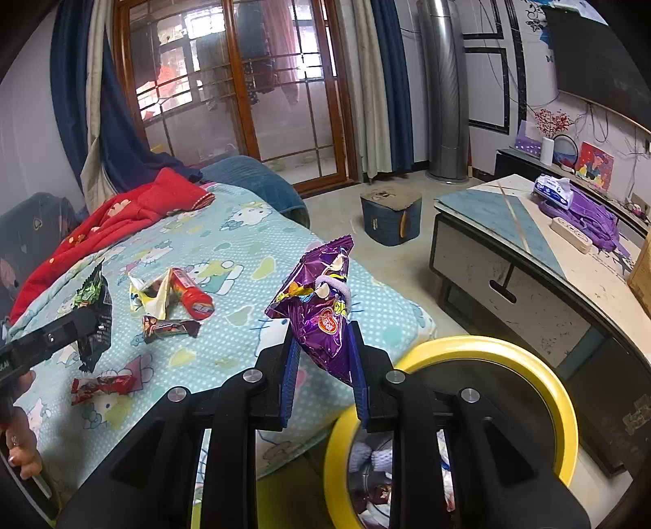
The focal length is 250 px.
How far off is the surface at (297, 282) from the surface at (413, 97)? 2357 mm
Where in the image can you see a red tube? (191, 293)
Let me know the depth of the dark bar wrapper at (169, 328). 224 mm
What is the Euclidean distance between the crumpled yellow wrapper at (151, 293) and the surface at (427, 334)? 329 mm
